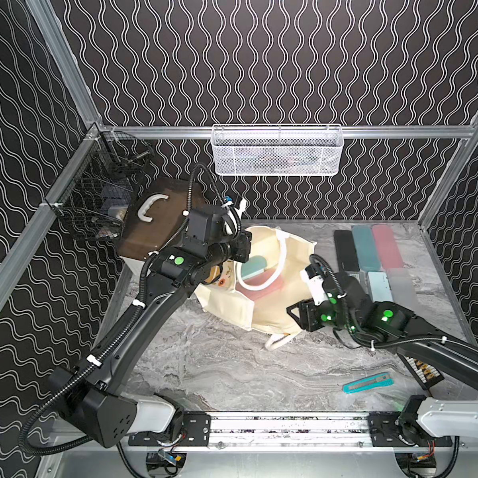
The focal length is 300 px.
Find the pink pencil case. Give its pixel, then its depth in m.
(390, 256), 1.120 m
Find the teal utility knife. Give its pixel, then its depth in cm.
(374, 381), 83.1 cm
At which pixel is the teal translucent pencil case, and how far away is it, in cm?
(367, 252), 110.8 cm
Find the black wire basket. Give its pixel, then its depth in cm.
(97, 200), 94.4 cm
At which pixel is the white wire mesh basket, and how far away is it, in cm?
(234, 149), 86.4 cm
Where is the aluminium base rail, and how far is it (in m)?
(240, 428), 0.772 m
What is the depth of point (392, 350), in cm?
52.9
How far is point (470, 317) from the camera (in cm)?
98.7
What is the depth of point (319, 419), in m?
0.787
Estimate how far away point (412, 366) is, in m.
0.849
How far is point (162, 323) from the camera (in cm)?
48.3
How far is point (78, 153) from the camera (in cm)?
85.1
